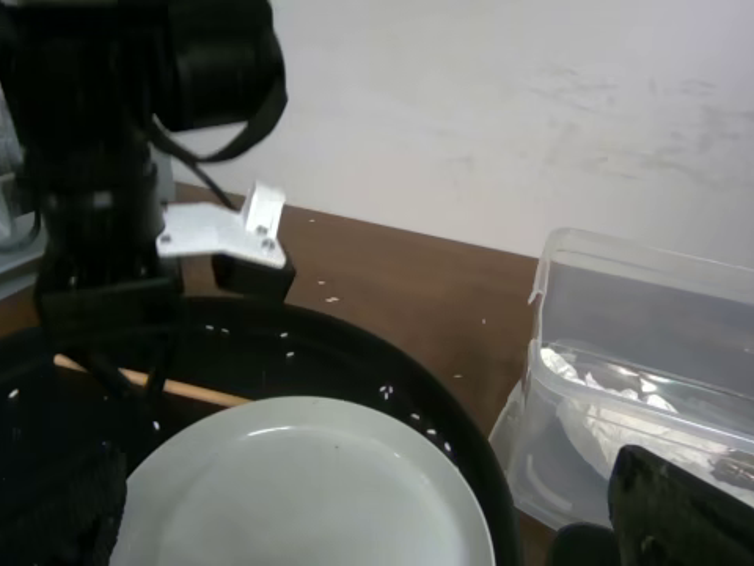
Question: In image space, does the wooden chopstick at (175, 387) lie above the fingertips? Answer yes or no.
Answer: yes

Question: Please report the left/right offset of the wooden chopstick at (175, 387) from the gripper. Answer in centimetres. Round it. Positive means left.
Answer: 13

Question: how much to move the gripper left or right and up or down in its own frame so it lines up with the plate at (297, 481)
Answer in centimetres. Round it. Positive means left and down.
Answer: [4, 15]

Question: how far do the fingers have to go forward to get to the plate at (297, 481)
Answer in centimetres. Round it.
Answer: 14

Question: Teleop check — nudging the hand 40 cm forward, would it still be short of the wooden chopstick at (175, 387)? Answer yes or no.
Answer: no

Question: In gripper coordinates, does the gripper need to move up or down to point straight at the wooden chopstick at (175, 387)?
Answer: down

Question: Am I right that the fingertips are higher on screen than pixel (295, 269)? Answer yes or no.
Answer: no

